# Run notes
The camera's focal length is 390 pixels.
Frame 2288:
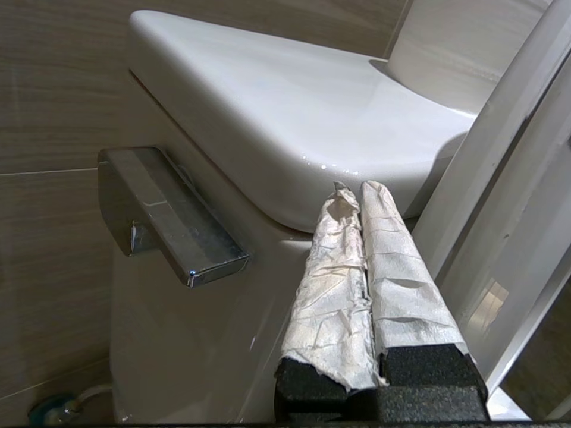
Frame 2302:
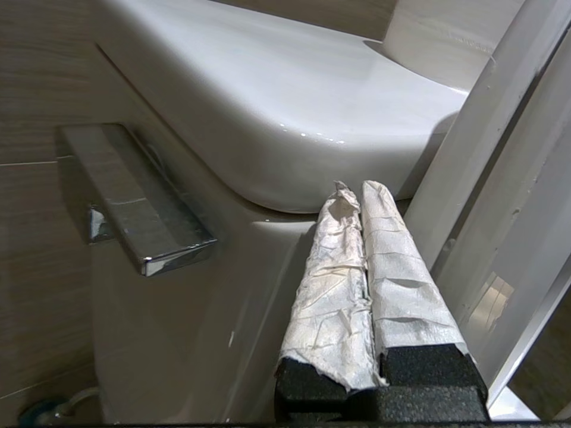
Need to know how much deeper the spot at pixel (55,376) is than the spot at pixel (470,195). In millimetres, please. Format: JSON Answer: {"estimate_mm": 375}
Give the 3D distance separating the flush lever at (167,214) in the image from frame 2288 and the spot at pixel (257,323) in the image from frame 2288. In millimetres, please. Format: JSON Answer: {"estimate_mm": 56}
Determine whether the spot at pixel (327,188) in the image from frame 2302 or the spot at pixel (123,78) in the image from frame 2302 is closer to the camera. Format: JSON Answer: {"estimate": "spot at pixel (327,188) in the image from frame 2302"}
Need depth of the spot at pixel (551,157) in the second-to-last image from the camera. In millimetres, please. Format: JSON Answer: {"estimate_mm": 123}
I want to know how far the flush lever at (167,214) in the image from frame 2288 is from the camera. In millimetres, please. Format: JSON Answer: {"estimate_mm": 157}
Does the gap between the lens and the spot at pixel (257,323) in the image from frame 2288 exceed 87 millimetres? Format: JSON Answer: {"estimate": true}
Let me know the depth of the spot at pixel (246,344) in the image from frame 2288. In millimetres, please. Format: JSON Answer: {"estimate_mm": 167}
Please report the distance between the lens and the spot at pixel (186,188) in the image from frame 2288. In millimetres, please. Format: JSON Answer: {"estimate_mm": 168}
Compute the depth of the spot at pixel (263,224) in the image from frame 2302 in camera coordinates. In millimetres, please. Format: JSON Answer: {"estimate_mm": 132}
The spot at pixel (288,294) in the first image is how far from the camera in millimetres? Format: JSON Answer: {"estimate_mm": 146}
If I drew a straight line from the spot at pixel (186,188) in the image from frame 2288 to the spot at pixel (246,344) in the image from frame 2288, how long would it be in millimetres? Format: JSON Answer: {"estimate_mm": 71}
